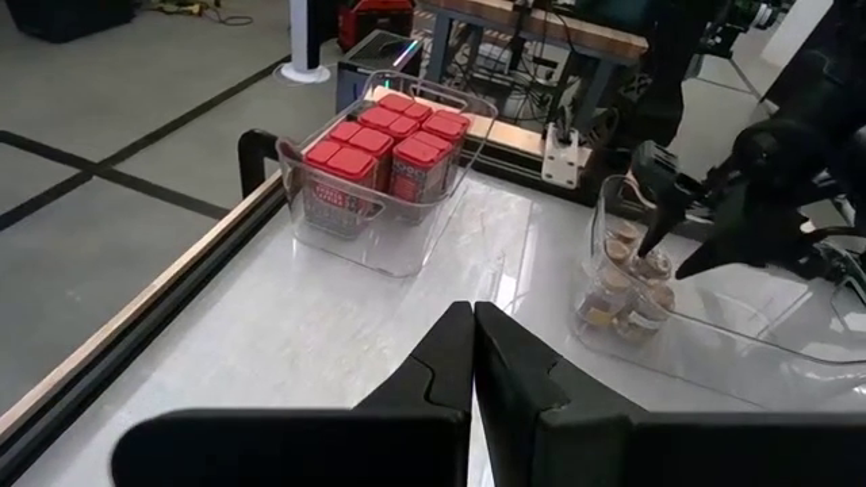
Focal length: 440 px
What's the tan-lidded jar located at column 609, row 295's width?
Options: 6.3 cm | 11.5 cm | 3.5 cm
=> 3.5 cm
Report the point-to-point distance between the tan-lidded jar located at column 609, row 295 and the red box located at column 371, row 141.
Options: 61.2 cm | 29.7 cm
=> 29.7 cm
